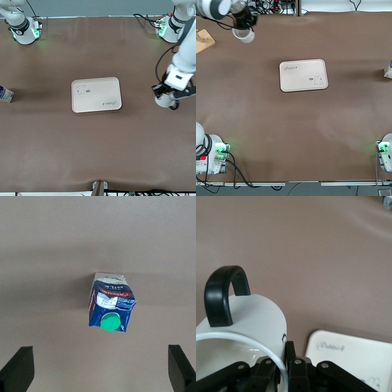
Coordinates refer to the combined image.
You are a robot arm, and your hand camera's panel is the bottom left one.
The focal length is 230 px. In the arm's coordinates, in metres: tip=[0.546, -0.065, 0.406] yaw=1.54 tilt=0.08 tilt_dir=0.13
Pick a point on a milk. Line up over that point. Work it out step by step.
Milk: pixel (111, 303)
Where the gripper would land: (107, 257)
Error right in the picture ≈ 0.008 m
Error up in the picture ≈ -0.046 m
Picture right, in the arm's axes = (cos(yaw), sin(yaw)) = (cos(1.54), sin(1.54)) = (0.031, 1.000)
Picture up, in the arm's axes = (-sin(yaw), cos(yaw)) = (-1.000, 0.031)
Move = error right * picture right + error up * picture up = 0.008 * (0.031, 1.000) + (-0.046) * (-1.000, 0.031) = (0.046, 0.007) m
Goal = tip + move = (0.546, -0.065) + (0.046, 0.007) = (0.592, -0.058) m
Distance to move = sqrt(0.046^2 + 0.007^2) = 0.047 m
Lined up before moving (within 0.02 m)? 0.047 >= 0.02, so no
